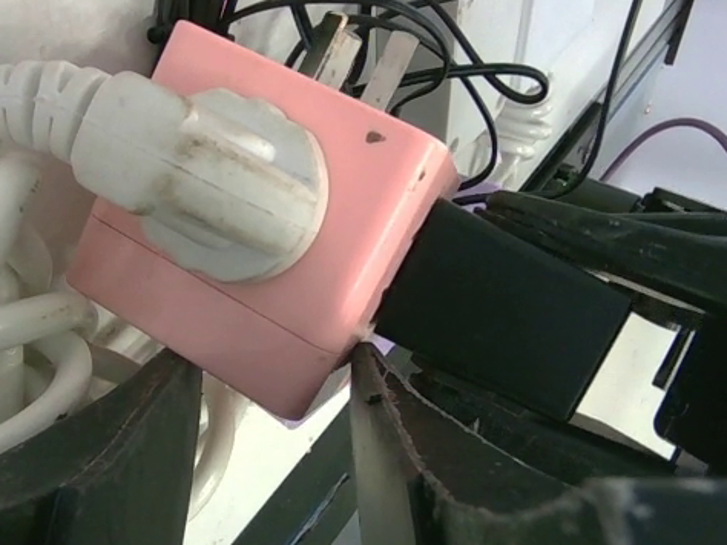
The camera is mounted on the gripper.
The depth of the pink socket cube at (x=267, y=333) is 12.4cm.
